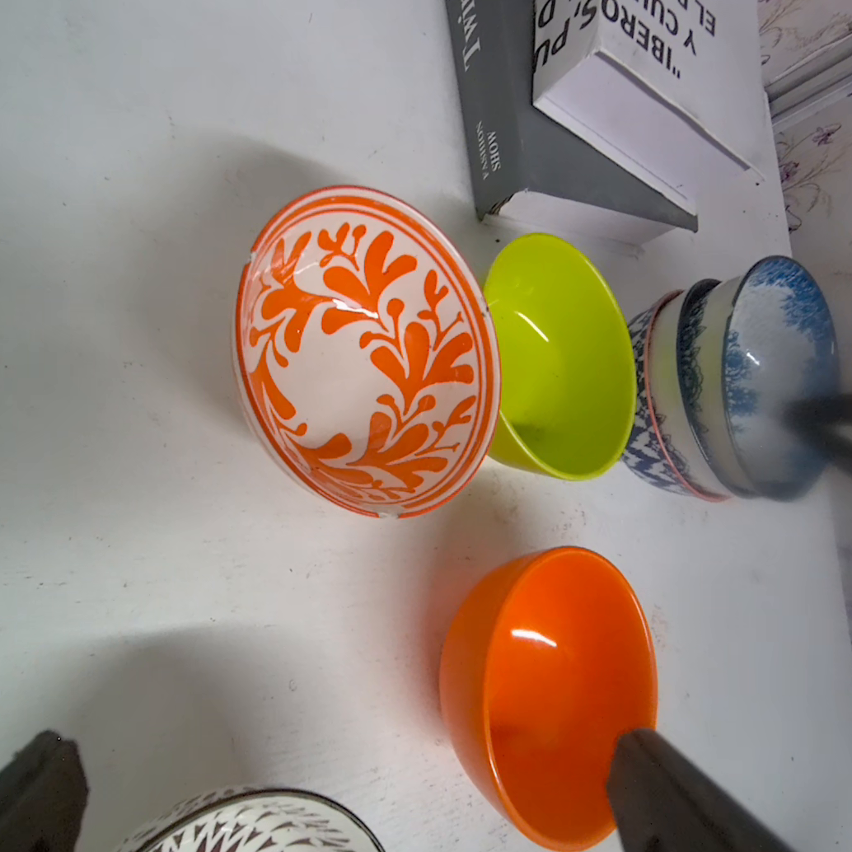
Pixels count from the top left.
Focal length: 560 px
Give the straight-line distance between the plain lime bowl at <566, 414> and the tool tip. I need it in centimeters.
24.7 cm
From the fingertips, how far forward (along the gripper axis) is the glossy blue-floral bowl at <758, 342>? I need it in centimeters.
25.3 cm
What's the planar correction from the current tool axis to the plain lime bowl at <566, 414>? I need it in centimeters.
Right: 11.7 cm, down: 3.5 cm
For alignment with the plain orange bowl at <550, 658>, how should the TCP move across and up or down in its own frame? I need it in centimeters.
Right: 9.9 cm, down: 12.7 cm
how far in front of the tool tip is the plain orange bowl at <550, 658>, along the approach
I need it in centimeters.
13.9 cm
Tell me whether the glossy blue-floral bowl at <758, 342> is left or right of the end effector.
Right
